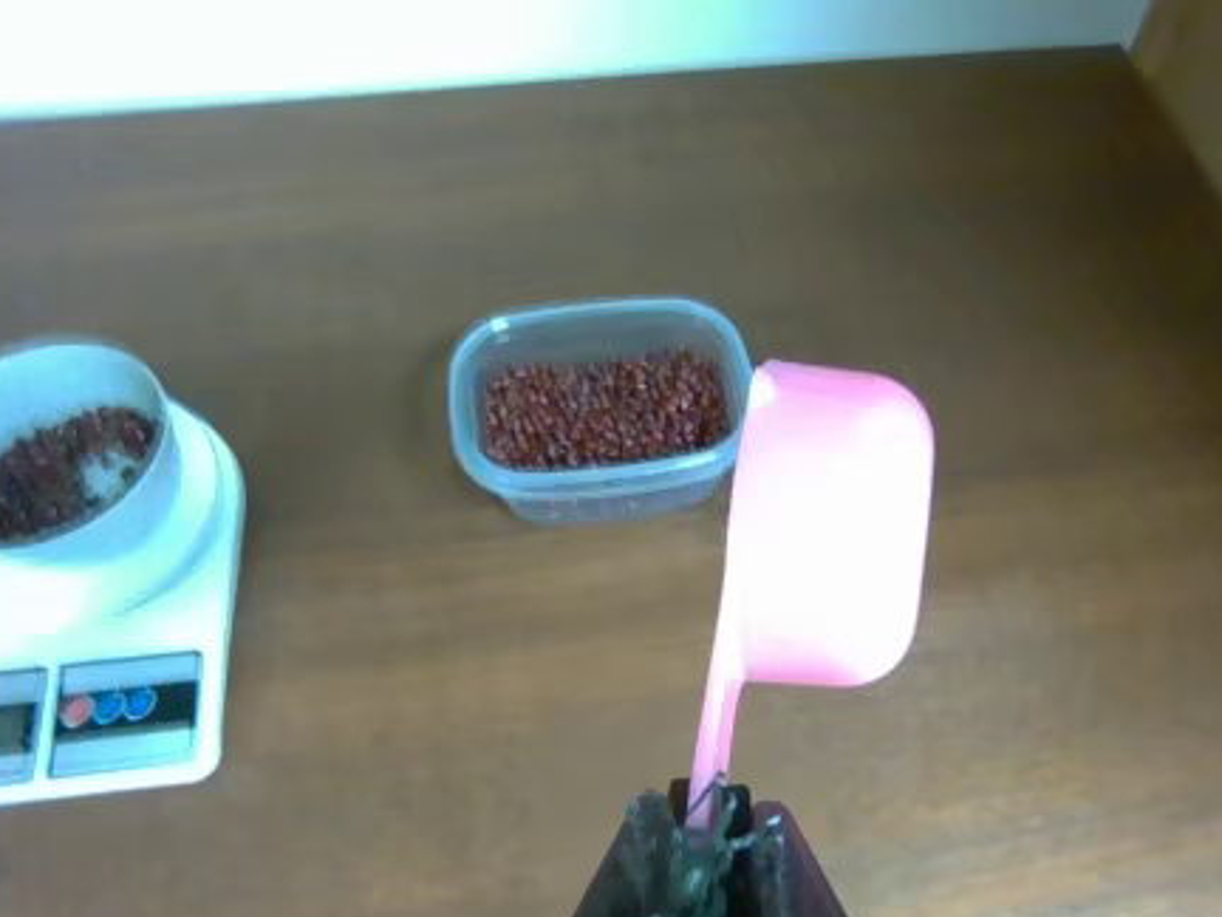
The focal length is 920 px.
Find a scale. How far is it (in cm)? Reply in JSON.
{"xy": [52, 663], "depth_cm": 44.9}
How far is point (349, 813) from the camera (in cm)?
44.6
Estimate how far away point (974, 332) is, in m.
0.63
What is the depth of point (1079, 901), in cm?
44.8
